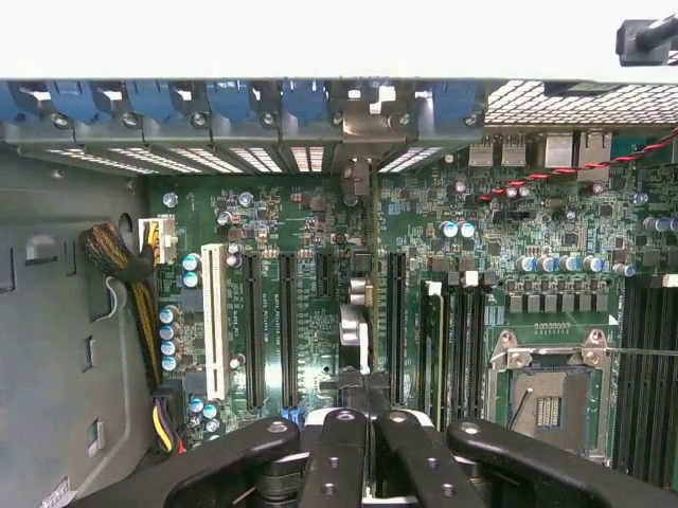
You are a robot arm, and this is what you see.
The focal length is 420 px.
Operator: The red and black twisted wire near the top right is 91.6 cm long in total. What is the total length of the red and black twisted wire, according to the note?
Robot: The note says the wire is 91.6 cm long in total.
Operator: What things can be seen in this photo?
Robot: Computer case, motherboard, card slots, processor socket, capacitors, cables, slot covers, black gripper
Operator: Say the depth of the processor socket at (x=551, y=387). Use millimetres. Number only.
Robot: 249
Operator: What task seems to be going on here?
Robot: A robot gripper seems to be working on a card or part inside an open computer.
Operator: Looking at this photo, what's the depth of the green motherboard at (x=499, y=222) in millimetres? Number only.
Robot: 240
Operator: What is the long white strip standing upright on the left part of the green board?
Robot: An expansion card slot
